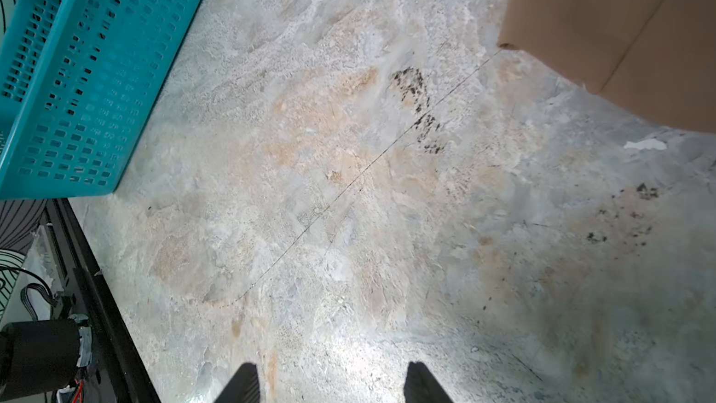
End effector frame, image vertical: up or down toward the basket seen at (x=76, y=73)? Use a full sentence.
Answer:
Judging by the wrist camera, the tool tip reaches alignment with the basket seen at (x=76, y=73) by moving up.
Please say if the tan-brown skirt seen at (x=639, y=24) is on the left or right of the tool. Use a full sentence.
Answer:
For alignment with the tan-brown skirt seen at (x=639, y=24), the direction of travel is right.
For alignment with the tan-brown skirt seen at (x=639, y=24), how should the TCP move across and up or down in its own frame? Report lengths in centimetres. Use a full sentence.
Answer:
The alignment correction needed for the tan-brown skirt seen at (x=639, y=24) in the gripper's own frame is 12.7 centimeters to the right and 9.3 centimeters up.
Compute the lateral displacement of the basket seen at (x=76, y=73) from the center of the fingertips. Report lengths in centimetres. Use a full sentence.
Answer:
Laterally, the basket seen at (x=76, y=73) lies away from the gripper tips by 23.1 centimeters to the left.
